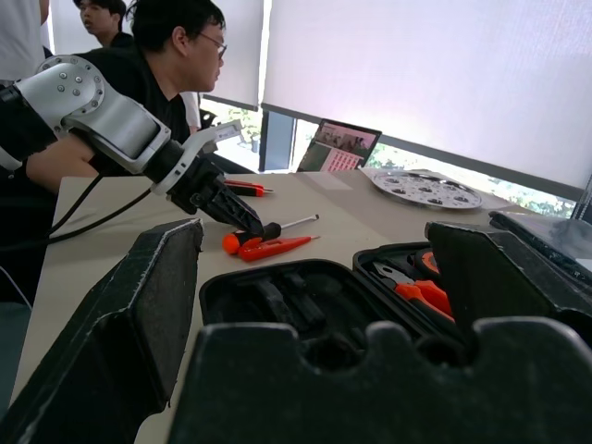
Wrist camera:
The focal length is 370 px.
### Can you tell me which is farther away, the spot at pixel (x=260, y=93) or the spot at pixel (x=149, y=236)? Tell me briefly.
That's the spot at pixel (x=260, y=93).

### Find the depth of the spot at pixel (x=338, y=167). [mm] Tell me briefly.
The depth is 1052mm.

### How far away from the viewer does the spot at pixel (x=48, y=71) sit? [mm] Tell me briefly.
Close to 288mm.

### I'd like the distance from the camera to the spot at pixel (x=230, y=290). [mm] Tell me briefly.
It's roughly 309mm from the lens.

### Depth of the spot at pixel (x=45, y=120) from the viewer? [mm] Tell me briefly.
Maybe 289mm.

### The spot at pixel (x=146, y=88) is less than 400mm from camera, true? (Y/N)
N

